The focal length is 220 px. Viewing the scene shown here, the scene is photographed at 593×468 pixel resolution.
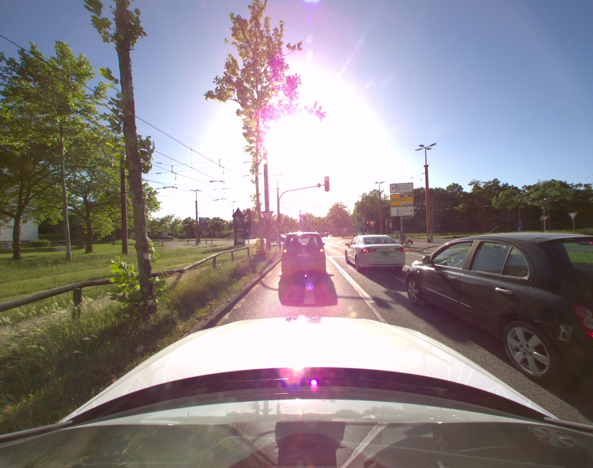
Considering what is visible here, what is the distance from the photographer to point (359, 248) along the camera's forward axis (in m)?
8.70

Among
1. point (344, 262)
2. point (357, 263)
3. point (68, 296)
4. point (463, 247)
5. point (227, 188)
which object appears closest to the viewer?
point (463, 247)

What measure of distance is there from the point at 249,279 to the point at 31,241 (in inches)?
2215

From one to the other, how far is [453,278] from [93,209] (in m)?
42.2

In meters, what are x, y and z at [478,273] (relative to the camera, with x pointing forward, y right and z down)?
(3.05, 2.44, 0.55)

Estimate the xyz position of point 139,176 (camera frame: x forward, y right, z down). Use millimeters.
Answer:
(3661, -2652, -920)

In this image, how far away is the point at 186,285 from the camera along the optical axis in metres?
5.21

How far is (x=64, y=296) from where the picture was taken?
5.33m

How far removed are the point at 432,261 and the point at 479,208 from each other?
7406cm

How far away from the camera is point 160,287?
3782 millimetres

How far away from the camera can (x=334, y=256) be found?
1513cm

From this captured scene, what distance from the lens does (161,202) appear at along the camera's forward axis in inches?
1238

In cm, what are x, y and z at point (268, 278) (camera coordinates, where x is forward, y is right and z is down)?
(778, -113, 160)

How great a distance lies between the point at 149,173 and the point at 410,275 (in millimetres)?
5697

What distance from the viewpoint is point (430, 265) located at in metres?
4.20

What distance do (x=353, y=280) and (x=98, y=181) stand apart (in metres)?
28.9

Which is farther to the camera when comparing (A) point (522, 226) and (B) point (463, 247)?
(A) point (522, 226)

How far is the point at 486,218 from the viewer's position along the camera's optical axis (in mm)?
57792

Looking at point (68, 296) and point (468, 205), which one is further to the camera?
point (468, 205)

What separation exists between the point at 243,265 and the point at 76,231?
44194 millimetres

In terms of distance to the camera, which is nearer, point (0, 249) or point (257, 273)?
point (257, 273)

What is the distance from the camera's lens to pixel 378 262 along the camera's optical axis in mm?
8142

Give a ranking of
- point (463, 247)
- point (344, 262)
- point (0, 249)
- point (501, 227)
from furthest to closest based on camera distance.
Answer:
1. point (501, 227)
2. point (0, 249)
3. point (344, 262)
4. point (463, 247)
